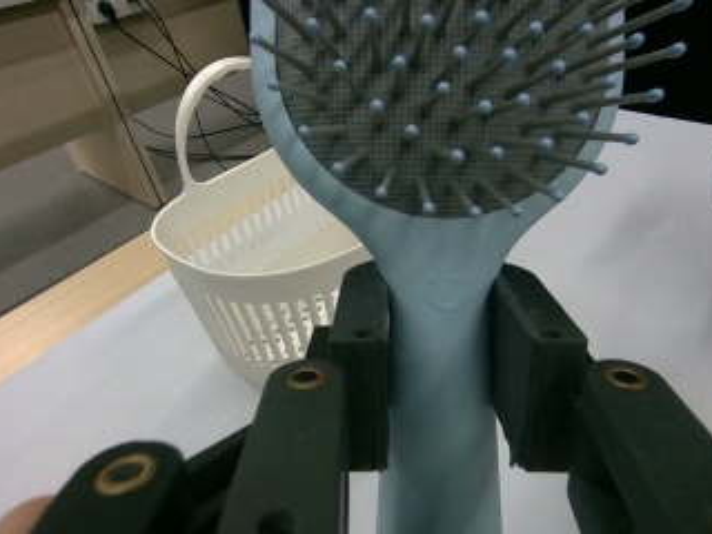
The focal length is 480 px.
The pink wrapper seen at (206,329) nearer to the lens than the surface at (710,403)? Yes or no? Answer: I don't see the pink wrapper anywhere in the frame.
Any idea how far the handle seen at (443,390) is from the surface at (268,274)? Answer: 5.2 inches.
